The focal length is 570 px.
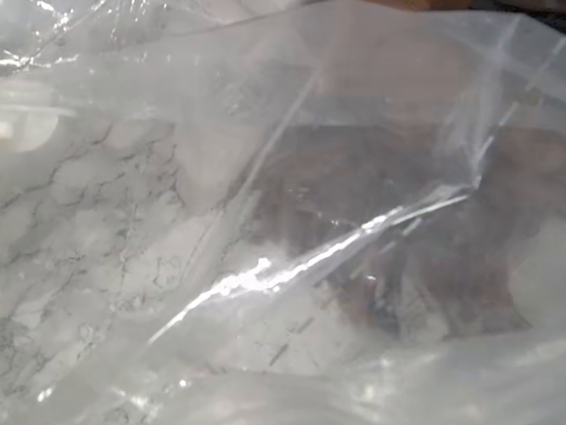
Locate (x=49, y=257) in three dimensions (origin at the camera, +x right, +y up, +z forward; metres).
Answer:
(-0.100, -0.018, 0.231)

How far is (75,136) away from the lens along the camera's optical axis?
26.0 cm

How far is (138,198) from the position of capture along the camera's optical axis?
0.885ft

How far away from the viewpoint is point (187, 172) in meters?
0.295

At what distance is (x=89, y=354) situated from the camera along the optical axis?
22.7 cm

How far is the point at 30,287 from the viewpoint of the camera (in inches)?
8.68

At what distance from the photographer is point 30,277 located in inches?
8.75

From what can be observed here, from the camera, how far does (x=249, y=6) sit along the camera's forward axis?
14.70 inches

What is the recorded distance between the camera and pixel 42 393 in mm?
208

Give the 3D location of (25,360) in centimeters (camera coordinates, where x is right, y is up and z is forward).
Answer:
(-10.1, -5.6, 20.8)

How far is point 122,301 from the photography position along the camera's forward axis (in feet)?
0.805
